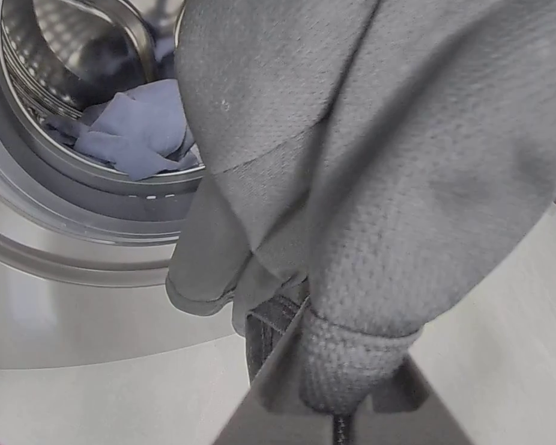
### Depth of the blue garment at (138, 131) from the viewer? Use centimeters.
33.7

### Depth of the surface at (107, 353) from the viewer? Use centimeters.
44.6

### Depth of the surface at (168, 317) from the viewer? Use centimeters.
43.0

### Depth of the surface at (75, 122) from the viewer? Use centimeters.
38.4

### Depth of the surface at (503, 343) from the viewer? Use centimeters.
73.4

### Depth of the surface at (540, 248) from the viewer? Use centimeters.
118.9

### Give me the depth of the surface at (251, 119). Use centimeters.
7.9

### What's the distance from my viewpoint to the surface at (145, 126)? Use centimeters.
34.3

